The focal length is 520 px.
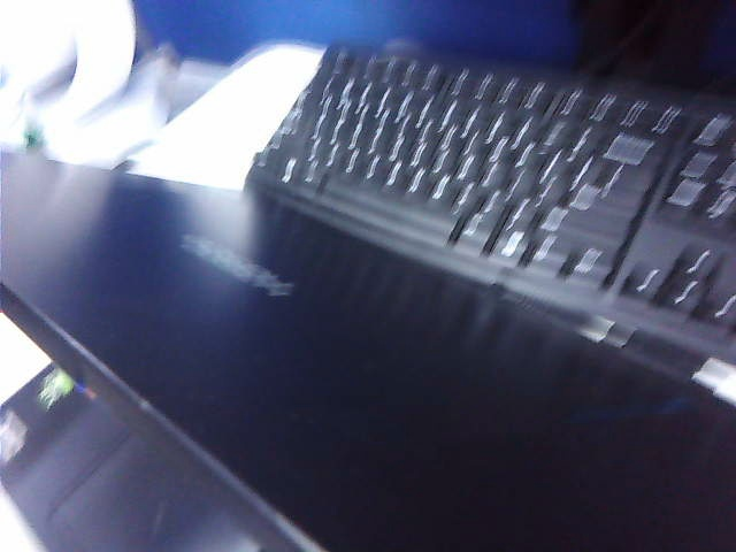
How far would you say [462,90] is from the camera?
0.389 m

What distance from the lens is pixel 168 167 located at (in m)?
0.475

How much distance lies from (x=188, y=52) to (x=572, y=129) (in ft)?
2.018

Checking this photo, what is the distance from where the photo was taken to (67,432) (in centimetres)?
29.2

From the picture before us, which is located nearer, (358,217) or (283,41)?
(358,217)

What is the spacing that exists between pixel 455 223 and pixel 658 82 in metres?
0.162

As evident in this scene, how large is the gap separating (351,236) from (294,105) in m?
0.157

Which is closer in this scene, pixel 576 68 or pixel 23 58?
pixel 576 68

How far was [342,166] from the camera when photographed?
0.396m

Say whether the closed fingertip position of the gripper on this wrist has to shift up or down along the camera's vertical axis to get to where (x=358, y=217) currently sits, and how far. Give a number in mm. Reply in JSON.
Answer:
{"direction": "up", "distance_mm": 77}

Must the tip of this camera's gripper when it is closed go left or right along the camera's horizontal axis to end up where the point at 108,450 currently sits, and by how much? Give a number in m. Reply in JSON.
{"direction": "left", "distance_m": 0.133}

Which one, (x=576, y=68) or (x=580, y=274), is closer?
(x=580, y=274)

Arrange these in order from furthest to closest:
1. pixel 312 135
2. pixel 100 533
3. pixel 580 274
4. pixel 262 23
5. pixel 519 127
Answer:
pixel 262 23
pixel 312 135
pixel 519 127
pixel 580 274
pixel 100 533

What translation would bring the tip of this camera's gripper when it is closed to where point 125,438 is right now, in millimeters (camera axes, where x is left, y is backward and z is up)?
(125, -187, -51)

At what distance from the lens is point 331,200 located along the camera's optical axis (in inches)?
15.09

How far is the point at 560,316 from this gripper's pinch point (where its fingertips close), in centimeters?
22.8

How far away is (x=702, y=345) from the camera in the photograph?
26.4cm

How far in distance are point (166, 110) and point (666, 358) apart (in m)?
0.599

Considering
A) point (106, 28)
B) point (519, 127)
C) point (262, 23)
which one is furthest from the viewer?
point (262, 23)

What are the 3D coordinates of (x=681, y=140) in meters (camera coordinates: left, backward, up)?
(-0.184, -0.316, 0.080)

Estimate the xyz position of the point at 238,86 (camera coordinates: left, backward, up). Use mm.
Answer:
(146, -563, 201)

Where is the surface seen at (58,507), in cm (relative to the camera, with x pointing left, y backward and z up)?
(15.9, -26.3, -11.7)

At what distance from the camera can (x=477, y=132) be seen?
367mm

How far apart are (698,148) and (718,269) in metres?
0.079

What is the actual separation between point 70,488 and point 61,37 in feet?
1.366

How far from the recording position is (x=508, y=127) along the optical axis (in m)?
0.361

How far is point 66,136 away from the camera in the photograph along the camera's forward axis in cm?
55.6
